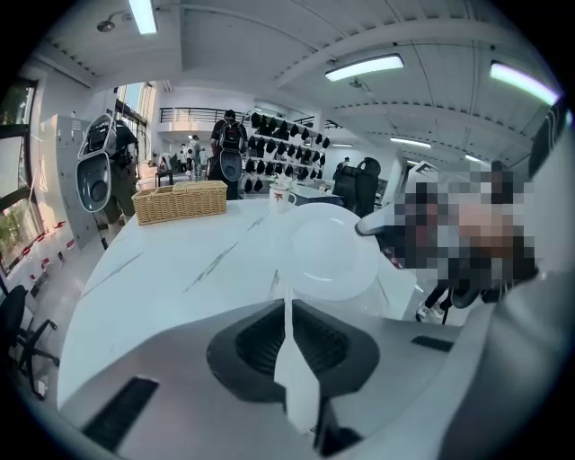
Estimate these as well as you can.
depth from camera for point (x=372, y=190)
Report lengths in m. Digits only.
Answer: 1.111
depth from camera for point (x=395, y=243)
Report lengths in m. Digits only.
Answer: 0.155
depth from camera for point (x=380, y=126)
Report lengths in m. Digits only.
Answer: 3.105
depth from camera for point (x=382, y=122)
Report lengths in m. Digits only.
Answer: 2.854
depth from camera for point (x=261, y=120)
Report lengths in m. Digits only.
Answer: 2.099
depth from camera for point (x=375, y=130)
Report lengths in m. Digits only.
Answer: 3.549
